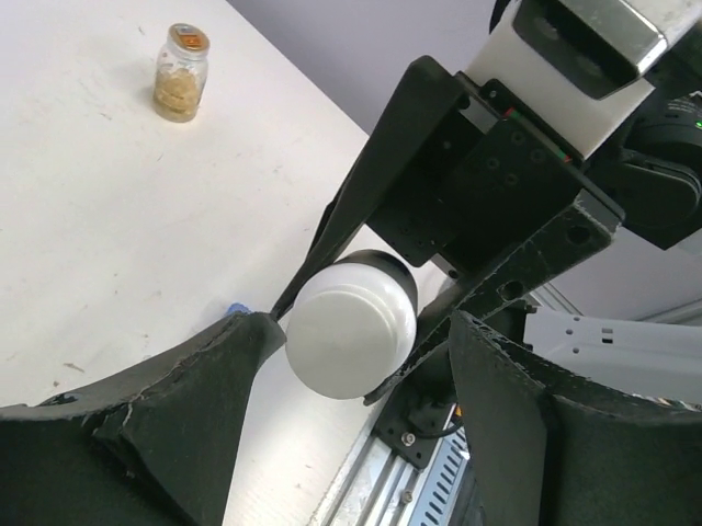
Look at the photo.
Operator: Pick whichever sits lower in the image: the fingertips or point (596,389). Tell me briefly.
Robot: Point (596,389) is lower in the image.
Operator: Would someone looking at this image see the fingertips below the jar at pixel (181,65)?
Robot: Yes.
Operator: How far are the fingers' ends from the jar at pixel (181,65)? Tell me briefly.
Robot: About 40.1 cm straight-line.
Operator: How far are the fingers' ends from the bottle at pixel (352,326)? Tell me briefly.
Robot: About 0.4 cm straight-line.
